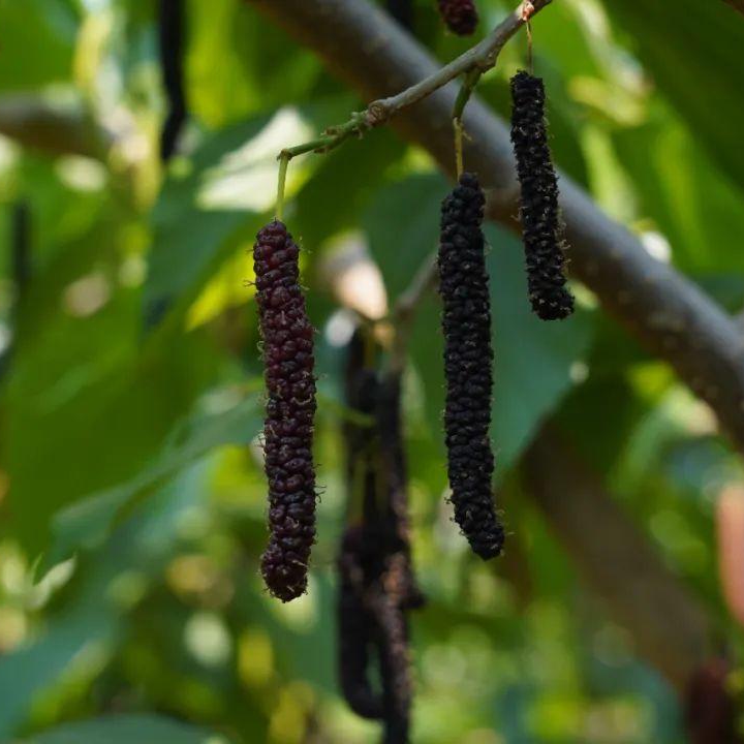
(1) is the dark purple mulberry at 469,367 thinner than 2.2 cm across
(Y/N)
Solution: Y
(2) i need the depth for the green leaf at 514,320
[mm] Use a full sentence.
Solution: The green leaf at 514,320 is at a depth of 593 mm.
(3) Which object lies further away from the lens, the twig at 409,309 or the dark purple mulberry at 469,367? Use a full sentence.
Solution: Of the twig at 409,309 and the dark purple mulberry at 469,367, the one farther from the camera is the twig.
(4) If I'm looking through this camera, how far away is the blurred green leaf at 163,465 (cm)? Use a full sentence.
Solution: The camera sees the blurred green leaf at 163,465 at a depth of 52.7 cm.
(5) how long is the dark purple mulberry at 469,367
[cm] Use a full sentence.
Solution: The estimate for the length of the dark purple mulberry at 469,367 is 7.3 cm.
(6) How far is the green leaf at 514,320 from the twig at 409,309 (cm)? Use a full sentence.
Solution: A straight line from the green leaf at 514,320 to the twig at 409,309 would be 5.2 cm long.
